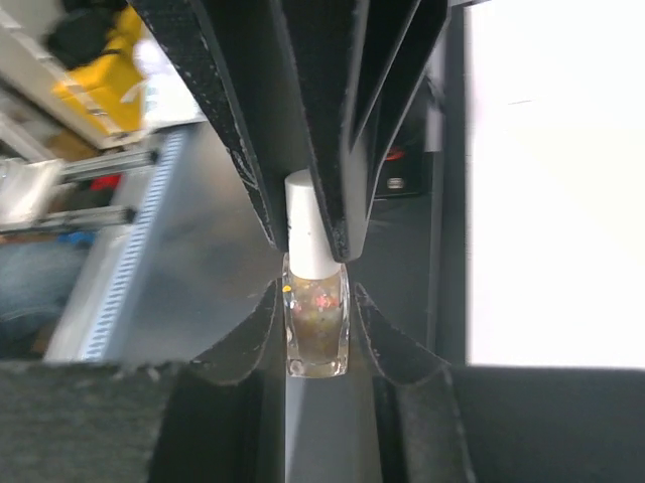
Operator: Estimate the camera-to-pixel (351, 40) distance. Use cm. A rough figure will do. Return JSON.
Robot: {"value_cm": 7}
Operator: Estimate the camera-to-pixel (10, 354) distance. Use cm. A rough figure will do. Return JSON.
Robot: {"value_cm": 67}
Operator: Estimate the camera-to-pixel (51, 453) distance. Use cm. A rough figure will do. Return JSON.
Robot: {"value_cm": 3}
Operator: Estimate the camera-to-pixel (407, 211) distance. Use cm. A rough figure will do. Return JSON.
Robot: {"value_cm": 47}
